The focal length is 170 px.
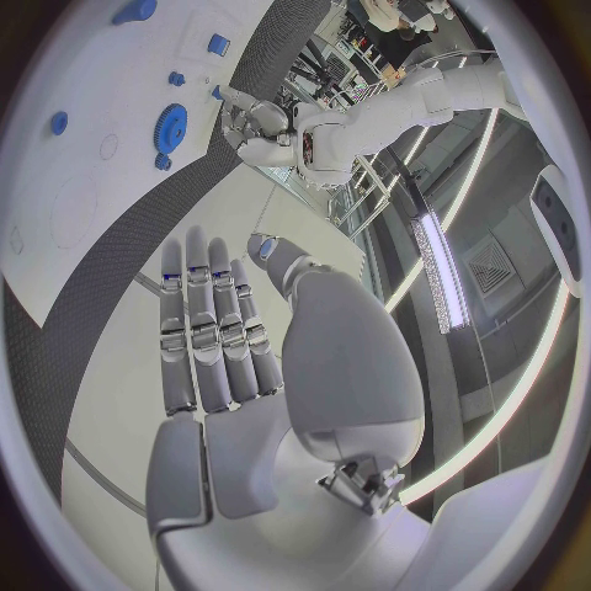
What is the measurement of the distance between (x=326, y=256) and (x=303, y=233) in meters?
0.235

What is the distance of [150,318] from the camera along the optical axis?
0.809 m

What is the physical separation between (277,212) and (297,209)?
0.516 feet

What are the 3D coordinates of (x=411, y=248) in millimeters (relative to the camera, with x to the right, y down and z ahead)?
(1795, -533, 1973)

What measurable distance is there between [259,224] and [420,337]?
6.745ft

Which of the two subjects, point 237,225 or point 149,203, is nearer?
point 149,203

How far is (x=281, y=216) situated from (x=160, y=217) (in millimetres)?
1077

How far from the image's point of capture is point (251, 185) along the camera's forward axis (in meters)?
1.202

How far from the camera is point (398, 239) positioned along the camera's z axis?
223.5 centimetres

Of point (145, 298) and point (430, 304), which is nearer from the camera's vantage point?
point (145, 298)

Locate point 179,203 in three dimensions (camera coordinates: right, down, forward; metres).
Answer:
(-0.246, -0.161, 0.298)

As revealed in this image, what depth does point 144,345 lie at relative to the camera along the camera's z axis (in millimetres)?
781

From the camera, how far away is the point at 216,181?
45.3 cm

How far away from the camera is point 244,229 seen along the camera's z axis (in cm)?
118.0

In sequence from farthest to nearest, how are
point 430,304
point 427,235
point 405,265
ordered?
point 405,265 > point 430,304 > point 427,235

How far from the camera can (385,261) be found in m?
2.310

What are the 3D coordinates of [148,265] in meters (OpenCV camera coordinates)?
(-0.900, -0.145, 0.815)

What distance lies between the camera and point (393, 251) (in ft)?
7.329

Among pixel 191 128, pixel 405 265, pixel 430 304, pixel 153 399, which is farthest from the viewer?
pixel 405 265

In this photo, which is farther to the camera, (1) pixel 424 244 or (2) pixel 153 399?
(2) pixel 153 399

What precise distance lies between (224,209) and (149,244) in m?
1.002

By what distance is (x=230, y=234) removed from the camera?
114.6cm

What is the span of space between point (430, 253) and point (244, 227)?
3.784 ft
